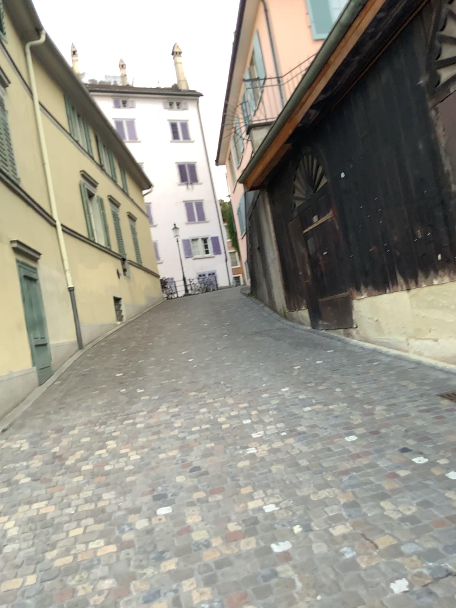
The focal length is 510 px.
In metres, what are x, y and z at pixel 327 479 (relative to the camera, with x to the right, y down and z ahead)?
(0.63, 1.14, 3.24)

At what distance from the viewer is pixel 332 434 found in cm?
400

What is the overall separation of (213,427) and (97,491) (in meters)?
1.30

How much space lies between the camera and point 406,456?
3.39 m

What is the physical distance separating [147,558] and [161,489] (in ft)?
2.65

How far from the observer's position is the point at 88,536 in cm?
296

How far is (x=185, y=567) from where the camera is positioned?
2.51 metres

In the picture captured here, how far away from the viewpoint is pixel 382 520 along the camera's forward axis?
8.76 feet

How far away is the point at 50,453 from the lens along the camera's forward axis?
4547mm

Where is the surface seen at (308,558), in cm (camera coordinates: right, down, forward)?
(39, 124, 244)

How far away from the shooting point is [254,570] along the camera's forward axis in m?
2.42

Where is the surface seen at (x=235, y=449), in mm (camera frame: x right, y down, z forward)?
(49, 1161, 4000)

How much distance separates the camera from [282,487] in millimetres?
3238

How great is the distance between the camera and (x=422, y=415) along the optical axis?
4.10m
